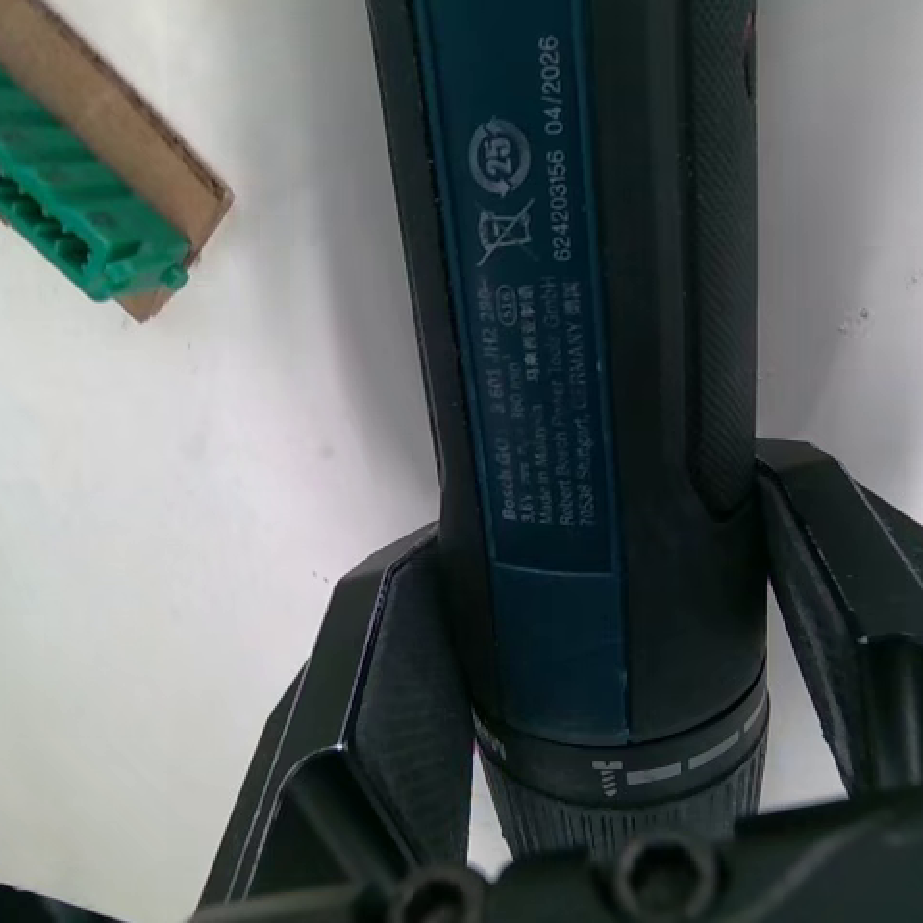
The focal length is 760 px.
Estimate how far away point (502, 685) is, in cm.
8.3
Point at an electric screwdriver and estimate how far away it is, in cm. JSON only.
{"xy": [572, 135], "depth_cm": 6.1}
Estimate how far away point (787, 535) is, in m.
0.073
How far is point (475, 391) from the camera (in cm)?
7.1
